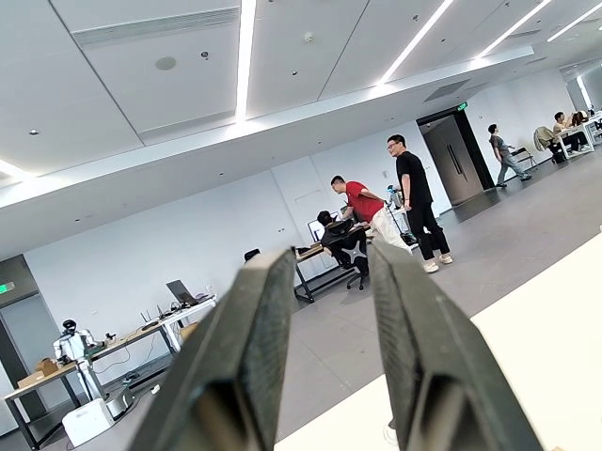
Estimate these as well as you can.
Q1. How far does the camera sit from point (502, 307)? Round it.
A1. 0.51 meters

Q2. Give me the depth of point (559, 421). Round it.
A2. 0.28 meters

Q3. What distance separates point (275, 403) from the camera? Round it.
A3. 0.07 meters

Q4. Tell me the distance from the viewpoint to point (553, 408). Round it.
A4. 0.30 meters

Q5. What's the camera's distance to point (245, 429)? Round it.
A5. 0.06 meters

Q6. Range to point (250, 418)? Round it.
A6. 0.06 meters

Q7. So how far away from us is point (240, 280) in this picture? Round it.
A7. 0.07 meters

